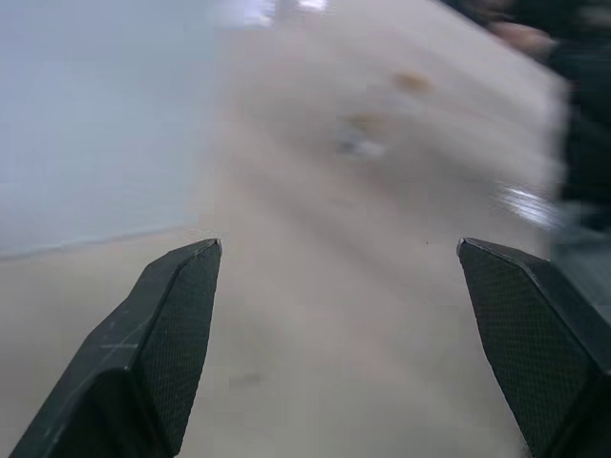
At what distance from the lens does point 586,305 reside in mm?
65

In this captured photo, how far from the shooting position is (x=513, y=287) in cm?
7.6

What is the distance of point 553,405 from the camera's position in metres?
0.064

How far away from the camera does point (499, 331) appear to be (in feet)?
0.264

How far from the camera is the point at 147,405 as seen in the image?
5.9 cm

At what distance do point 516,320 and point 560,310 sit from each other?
0.036 feet

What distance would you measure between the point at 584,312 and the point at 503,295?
17 mm

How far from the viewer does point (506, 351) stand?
3.06 inches

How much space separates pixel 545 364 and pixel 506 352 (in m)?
0.012

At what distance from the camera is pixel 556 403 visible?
6.3 cm

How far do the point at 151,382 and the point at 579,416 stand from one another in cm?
6.8

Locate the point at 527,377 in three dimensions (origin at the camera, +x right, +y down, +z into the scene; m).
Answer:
(0.041, 0.028, 0.070)

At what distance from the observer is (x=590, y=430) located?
5.9cm

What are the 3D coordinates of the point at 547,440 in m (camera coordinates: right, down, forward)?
(0.042, 0.037, 0.065)

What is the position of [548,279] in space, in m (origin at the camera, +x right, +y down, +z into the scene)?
(0.046, 0.009, 0.071)

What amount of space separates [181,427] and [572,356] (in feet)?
0.227

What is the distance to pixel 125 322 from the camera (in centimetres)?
6.2

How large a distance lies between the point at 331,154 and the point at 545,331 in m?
0.257
